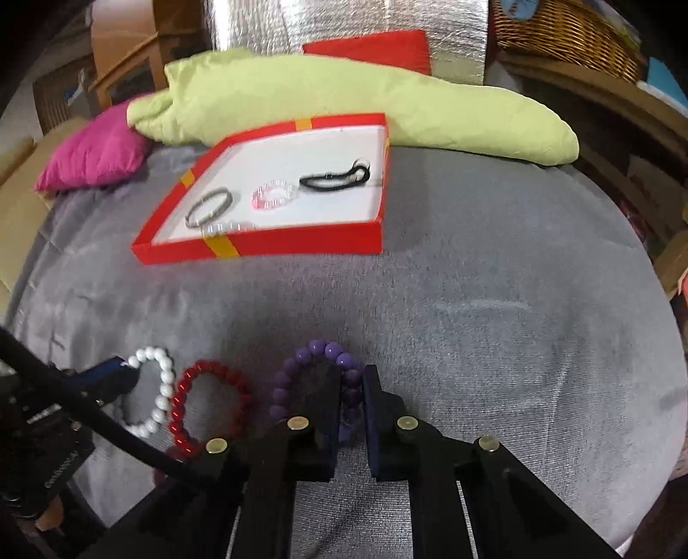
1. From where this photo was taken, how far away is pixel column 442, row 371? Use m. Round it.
Approximately 0.14 m
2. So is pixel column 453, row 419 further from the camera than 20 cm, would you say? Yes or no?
No
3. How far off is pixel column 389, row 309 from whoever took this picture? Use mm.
Approximately 165 mm
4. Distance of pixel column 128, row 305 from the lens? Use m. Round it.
Approximately 0.19 m
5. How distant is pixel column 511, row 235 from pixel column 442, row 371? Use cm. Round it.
Approximately 16 cm
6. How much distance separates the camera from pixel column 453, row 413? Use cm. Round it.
Approximately 12 cm
